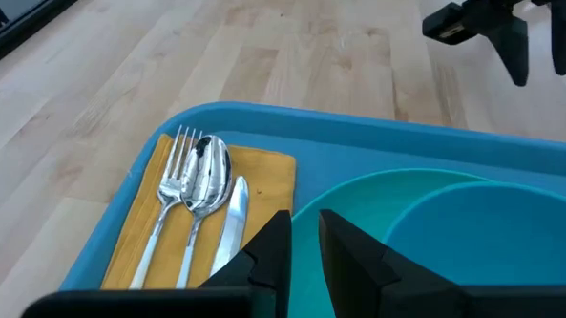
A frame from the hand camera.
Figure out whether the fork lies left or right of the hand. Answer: Left
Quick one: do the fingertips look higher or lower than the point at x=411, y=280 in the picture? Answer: Higher
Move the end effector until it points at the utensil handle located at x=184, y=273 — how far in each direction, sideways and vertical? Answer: 7.0 cm to the left and 8.4 cm down
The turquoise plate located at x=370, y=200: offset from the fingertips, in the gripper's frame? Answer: 6.6 cm to the right, 5.1 cm down and 12.0 cm forward
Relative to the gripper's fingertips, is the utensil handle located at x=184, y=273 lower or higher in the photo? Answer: Lower
